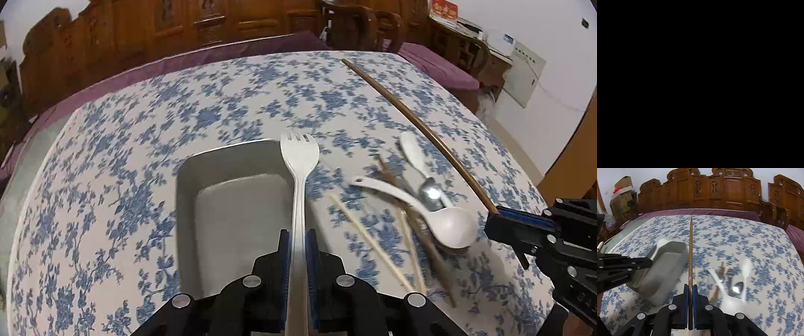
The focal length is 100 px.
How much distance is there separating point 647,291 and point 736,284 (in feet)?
0.819

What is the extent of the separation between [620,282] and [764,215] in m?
1.090

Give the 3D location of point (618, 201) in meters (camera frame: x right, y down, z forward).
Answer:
(-1.564, -1.074, 1.277)

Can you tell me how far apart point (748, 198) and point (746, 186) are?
152 millimetres

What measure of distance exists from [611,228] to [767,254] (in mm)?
2171

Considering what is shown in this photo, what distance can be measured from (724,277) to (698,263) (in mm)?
97

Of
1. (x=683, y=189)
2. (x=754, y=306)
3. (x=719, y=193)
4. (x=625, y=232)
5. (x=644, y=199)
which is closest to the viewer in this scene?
(x=754, y=306)

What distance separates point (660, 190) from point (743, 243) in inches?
63.84

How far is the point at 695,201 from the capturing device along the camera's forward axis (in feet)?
4.151

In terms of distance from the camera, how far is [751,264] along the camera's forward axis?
29.8cm

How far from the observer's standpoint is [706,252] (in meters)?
0.364

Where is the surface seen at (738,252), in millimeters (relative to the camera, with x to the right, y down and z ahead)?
(138, -2, 351)

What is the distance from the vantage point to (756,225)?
1.735ft

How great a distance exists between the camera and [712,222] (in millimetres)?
566

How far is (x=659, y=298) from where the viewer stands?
0.660 ft

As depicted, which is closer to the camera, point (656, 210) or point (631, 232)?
point (631, 232)

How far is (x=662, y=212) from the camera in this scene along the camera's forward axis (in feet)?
4.440

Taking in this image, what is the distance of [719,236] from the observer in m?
0.445

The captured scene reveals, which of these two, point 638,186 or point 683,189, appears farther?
point 638,186

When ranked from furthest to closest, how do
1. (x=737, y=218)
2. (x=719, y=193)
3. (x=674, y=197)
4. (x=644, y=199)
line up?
(x=644, y=199) → (x=674, y=197) → (x=719, y=193) → (x=737, y=218)

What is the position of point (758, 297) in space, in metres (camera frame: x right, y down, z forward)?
(0.156, 0.111, 0.211)

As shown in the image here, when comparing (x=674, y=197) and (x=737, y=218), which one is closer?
(x=737, y=218)

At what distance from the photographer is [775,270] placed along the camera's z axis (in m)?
0.268
